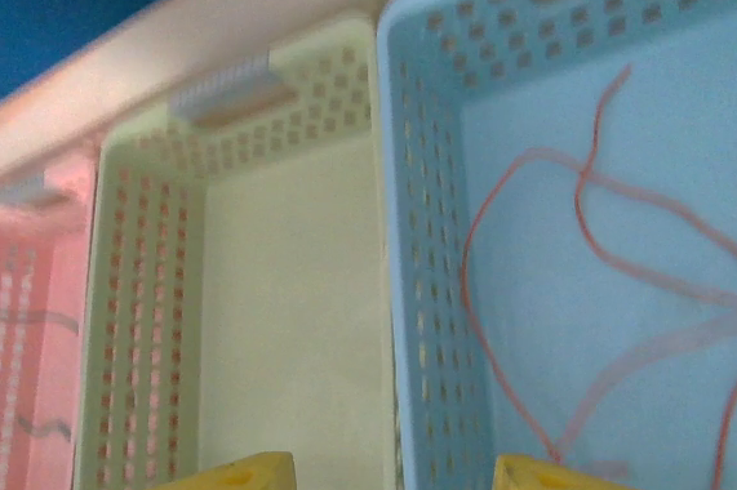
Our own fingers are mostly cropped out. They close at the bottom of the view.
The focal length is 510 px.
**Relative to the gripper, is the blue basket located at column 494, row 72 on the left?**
no

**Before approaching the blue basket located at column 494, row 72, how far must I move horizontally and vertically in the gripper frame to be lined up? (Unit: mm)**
52 right and 58 up

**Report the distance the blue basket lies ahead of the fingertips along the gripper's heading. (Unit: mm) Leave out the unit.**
216

